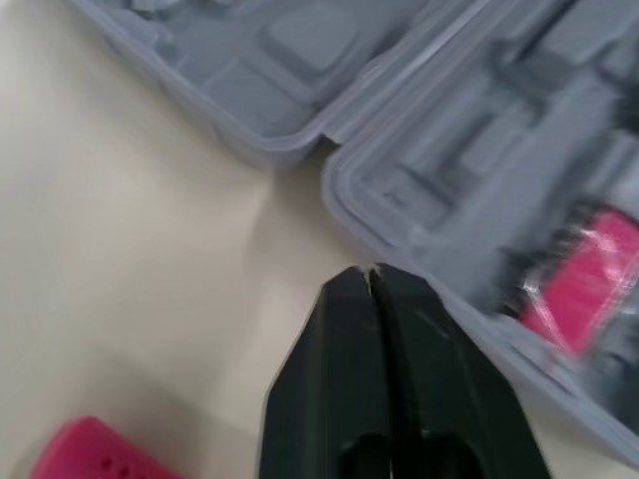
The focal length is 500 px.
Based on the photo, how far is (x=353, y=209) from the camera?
0.144 m

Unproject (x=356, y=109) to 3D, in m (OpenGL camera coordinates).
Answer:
(0.012, 0.041, -0.158)

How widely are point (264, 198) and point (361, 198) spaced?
31mm

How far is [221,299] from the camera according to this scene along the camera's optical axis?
0.478ft

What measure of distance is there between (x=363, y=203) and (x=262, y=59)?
0.219 ft

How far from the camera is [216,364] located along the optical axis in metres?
0.140

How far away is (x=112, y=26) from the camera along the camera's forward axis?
16.4cm

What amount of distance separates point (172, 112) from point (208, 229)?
0.044 meters

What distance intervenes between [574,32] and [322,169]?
10.3 centimetres

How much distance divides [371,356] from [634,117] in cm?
14.5

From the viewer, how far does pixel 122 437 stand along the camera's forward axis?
0.125 m

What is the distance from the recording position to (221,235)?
152 millimetres

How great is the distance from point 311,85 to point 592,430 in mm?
129

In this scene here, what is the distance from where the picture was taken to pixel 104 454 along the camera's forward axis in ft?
0.396

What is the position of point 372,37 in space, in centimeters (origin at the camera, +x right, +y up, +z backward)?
(1.9, 7.2, -17.6)

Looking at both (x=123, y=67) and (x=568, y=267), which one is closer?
(x=568, y=267)

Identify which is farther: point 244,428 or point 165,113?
point 165,113

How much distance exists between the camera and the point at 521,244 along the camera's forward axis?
0.141 m

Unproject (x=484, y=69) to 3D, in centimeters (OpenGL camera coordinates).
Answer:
(5.4, 5.5, -16.0)

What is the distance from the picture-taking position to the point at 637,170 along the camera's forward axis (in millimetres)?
155

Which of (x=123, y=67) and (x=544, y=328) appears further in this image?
(x=123, y=67)
